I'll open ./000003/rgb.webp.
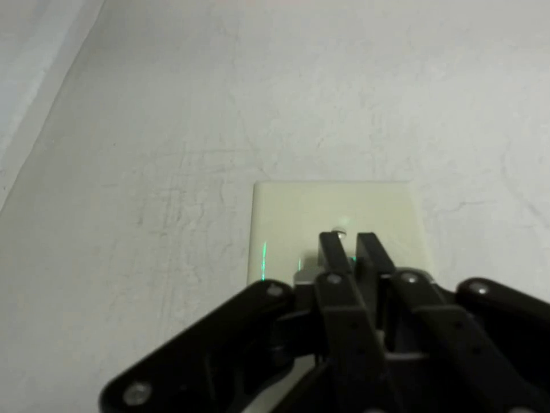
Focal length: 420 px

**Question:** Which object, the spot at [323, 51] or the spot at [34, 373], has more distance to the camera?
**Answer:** Looks like the spot at [323, 51].

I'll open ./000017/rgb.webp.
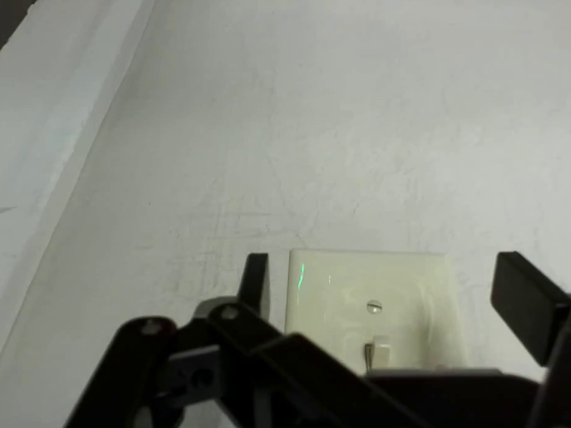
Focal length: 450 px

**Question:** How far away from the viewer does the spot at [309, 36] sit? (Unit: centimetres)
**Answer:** 34.0 centimeters from the camera.

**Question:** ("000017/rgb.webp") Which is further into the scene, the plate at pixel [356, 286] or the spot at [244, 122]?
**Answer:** The spot at [244, 122] is farther.

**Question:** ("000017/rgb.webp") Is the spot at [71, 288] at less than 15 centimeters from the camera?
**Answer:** no

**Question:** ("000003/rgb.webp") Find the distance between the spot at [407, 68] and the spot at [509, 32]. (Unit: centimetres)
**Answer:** Approximately 8.1 centimeters.

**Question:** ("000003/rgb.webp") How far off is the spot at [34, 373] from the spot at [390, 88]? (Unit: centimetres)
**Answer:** Approximately 22.7 centimeters.

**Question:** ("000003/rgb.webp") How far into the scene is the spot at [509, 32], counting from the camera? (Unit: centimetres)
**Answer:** About 27.8 centimeters from the camera.

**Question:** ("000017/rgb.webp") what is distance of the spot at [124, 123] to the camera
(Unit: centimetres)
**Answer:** Estimated at 28.4 centimeters.

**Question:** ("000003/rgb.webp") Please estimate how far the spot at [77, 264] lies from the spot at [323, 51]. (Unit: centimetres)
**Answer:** About 19.2 centimeters.

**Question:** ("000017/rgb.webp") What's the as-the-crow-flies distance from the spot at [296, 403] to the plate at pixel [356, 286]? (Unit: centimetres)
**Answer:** 13.4 centimeters or so.

